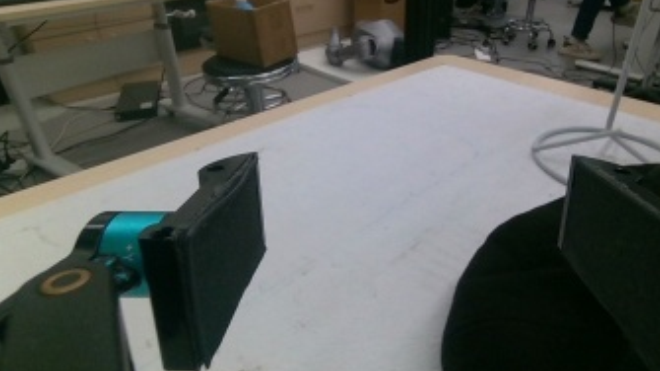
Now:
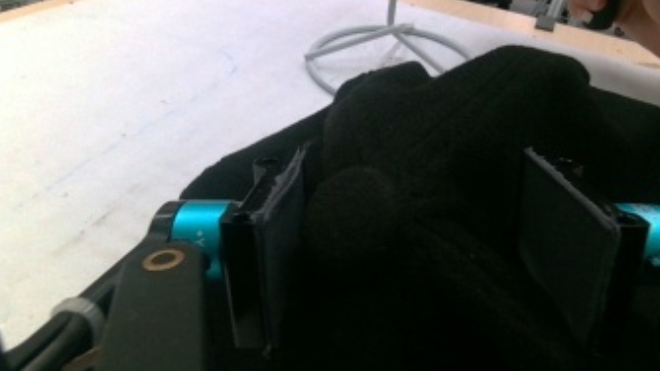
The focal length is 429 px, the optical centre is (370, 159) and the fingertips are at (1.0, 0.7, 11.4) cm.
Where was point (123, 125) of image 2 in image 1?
[408, 186]
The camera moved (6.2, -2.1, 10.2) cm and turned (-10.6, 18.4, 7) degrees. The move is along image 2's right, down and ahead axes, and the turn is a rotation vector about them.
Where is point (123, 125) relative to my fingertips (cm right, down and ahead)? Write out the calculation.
Match in image 1: (408, 186)
Lens distortion: small
Without the rotation = (408, 186) rotated by (10.6, -18.4, -7) degrees = (266, 109)
Disparity in x = 266 - 123 = 143 px
Pixels from centre = 266 - 370 = -104 px
Depth = (focal length * move right - pixels from centre * move ahead) / disparity = (429 * 6.2 - (-104) * 10.2) / 143 = (2659.8 - (-1060.8)) / 143 = 3720.6 / 143 = 26.0 cm
Right of the camera = (x - centre x) * depth / focal length = (123 - 370) * 26.0 / 429 = -15.0 cm
Down from the camera = (y - centre y) * depth / focal length = (125 - 159) * 26.0 / 429 = -2.1 cm
From the fingertips = (right, down, depth) - fingertips = (-15.0, -2.1, 26.0) - (1.0, 0.7, 11.4) = (-16.0, -2.8, 14.6) cm
If I closed now, would that point be between the fingertips? no
